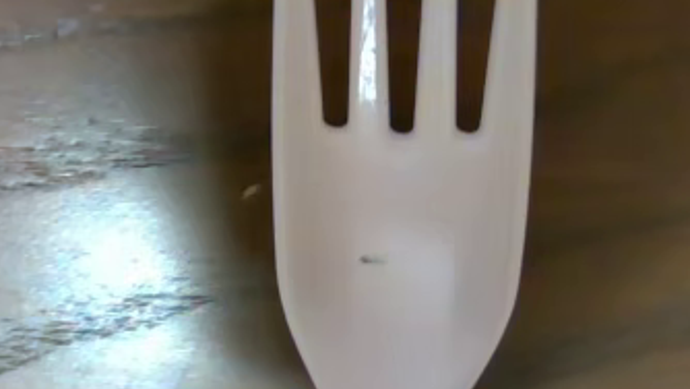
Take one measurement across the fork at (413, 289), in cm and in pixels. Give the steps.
True size ≈ 2.6 cm
Edges: (279, 286), (514, 292)
Apparent size = √((514 - 279)² + (292 - 286)²) = 235 px
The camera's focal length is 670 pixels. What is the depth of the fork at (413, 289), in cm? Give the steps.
Distance from the camera = focal length × true size / apparent size = 670 × 2.6 / 235 = 7.4 cm
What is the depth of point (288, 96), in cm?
6.5
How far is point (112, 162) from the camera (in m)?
0.069
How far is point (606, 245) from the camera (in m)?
0.076
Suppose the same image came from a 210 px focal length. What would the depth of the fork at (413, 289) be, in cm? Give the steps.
Distance from the camera = focal length × true size / apparent size = 210 × 2.6 / 235 = 2.3 cm
